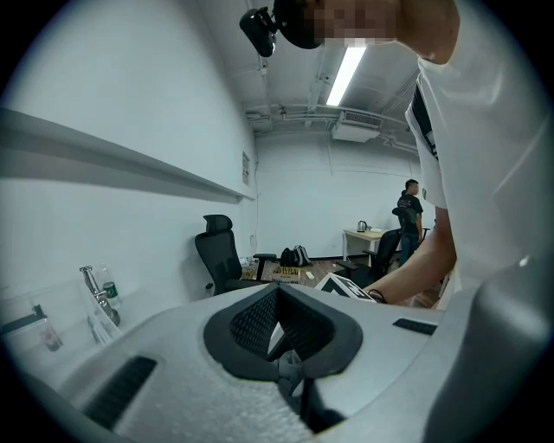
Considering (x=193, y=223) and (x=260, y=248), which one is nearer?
(x=193, y=223)

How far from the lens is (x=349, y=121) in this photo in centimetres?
170.9

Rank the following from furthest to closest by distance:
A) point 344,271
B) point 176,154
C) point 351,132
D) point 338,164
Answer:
point 338,164, point 351,132, point 344,271, point 176,154

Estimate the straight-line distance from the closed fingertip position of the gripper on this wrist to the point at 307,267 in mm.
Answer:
2356

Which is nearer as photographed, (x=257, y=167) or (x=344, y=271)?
(x=344, y=271)

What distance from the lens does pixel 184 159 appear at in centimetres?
74.4

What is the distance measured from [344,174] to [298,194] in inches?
41.87

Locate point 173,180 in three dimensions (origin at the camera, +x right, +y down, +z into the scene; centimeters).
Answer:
(-76.3, -31.9, 82.1)

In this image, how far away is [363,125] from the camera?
5.683 feet

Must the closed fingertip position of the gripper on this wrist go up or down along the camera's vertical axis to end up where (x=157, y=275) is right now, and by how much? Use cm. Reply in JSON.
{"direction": "down", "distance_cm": 31.0}

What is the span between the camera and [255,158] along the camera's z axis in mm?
2435

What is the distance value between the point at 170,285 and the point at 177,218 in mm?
523

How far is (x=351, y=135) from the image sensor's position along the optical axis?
79.67 inches

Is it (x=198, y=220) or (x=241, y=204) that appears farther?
(x=241, y=204)

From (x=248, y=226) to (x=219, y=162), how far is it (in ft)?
4.025

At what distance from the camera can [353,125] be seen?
69.78 inches

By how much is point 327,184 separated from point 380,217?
4.633ft

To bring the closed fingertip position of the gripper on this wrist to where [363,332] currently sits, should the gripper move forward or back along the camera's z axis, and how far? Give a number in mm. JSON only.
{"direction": "back", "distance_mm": 64}

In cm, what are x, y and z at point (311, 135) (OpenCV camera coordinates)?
(73.7, -177.7, 233.3)

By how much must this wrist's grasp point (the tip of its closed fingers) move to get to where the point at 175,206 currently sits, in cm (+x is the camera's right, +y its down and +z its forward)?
(-77.3, -17.8, 75.5)

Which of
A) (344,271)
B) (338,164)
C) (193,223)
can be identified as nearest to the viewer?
(193,223)

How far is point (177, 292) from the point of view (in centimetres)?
84.2

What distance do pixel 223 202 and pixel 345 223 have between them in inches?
90.16

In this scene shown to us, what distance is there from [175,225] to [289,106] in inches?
92.05

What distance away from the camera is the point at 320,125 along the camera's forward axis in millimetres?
2203

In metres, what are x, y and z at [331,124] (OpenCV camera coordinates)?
(1.104, -1.911, 2.073)

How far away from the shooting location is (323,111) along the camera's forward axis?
178.3cm
